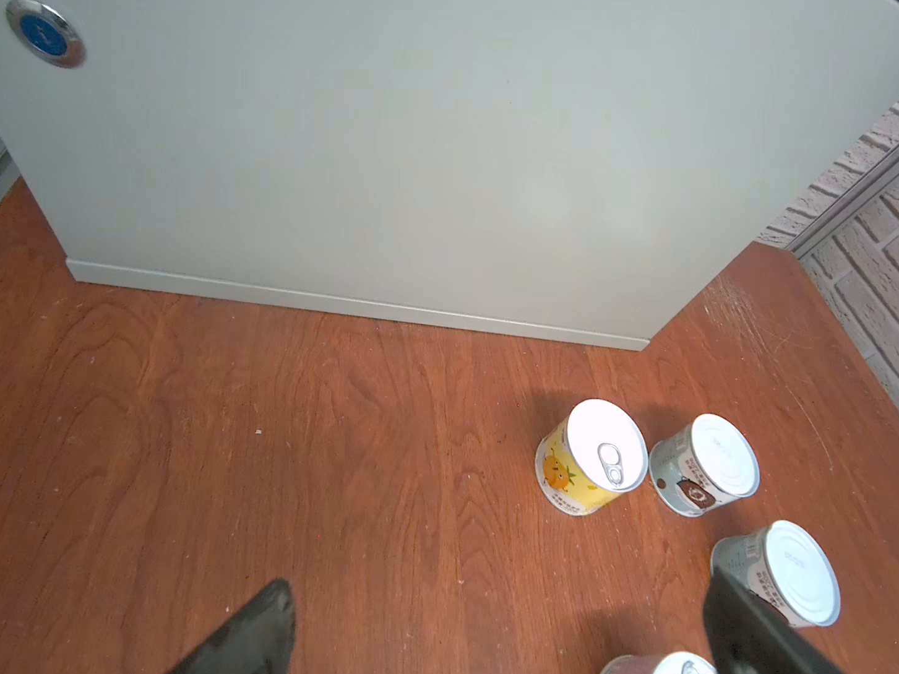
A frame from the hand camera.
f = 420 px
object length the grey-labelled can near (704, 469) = 3.7 in
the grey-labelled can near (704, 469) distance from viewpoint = 14.4 in
